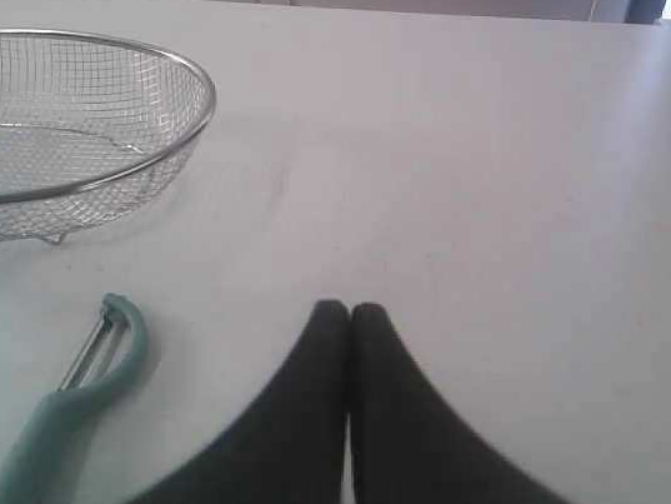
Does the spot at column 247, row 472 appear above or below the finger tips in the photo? below
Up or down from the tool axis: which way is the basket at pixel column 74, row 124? down
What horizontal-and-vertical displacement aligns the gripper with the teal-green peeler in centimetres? left: 11.9 cm and down: 11.0 cm
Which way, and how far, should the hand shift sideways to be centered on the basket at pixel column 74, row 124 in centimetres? left: 20.2 cm
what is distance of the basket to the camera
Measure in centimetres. 46.6 cm
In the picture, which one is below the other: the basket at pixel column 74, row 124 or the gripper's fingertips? the gripper's fingertips
